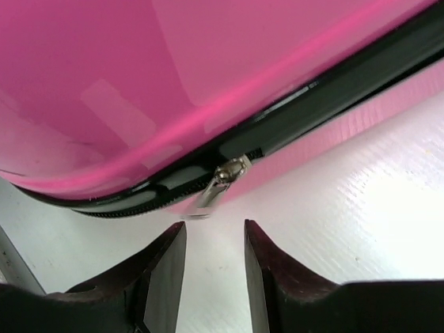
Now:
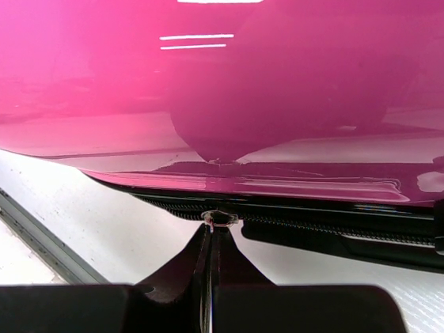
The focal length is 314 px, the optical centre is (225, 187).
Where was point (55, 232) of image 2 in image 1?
[43, 287]
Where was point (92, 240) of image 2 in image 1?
hidden
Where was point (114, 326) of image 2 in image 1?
on the gripper
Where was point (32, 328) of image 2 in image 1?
on the gripper
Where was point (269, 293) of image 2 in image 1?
on the gripper
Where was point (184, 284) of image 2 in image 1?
on the gripper
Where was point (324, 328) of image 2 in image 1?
on the gripper
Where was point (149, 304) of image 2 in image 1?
on the gripper
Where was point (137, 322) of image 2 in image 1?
on the gripper
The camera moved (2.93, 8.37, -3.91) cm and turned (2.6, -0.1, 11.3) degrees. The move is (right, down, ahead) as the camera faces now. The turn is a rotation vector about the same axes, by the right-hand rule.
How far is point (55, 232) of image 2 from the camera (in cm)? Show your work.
In image 1: (43, 287)
Lens distortion: small
Corrected for the turn = (43, 287) rotated by (-2.6, 0.1, -11.3) degrees = (65, 337)
Disparity in y = 337 − 232 = 105 px
Pixels from centre = 337 − 187 = 150 px
Depth = (focal length × move down − pixels from centre × move ahead) ÷ disparity = (314 × 8.37 − 150 × (-3.91)) ÷ 105 = (2628.18 − (-586.5)) ÷ 105 = 3214.68 ÷ 105 = 30.6 cm
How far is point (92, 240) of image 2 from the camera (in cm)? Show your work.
In image 1: hidden, so can't triangulate
Estimated depth ≈ 29.0 cm
